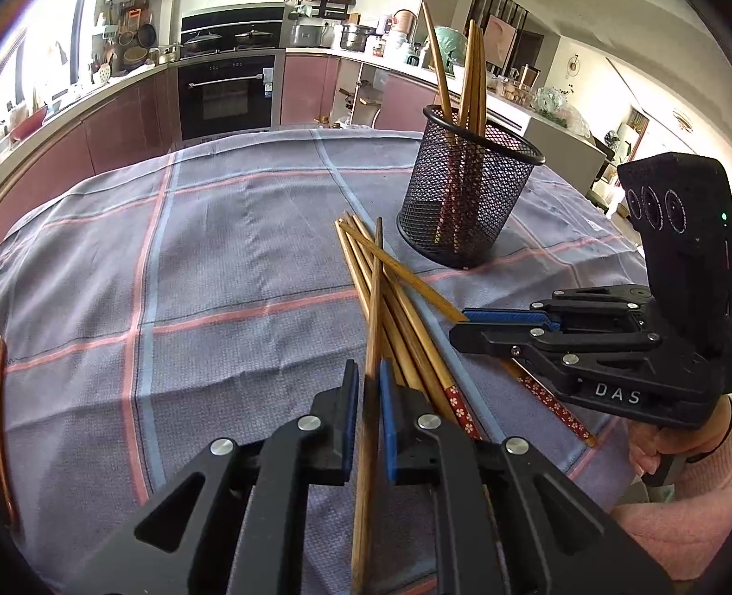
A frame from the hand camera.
range to the surface at (225, 243) - 0.175 m.
range to the surface at (283, 189) - 0.226 m.
range to the surface at (225, 154) - 0.248 m.
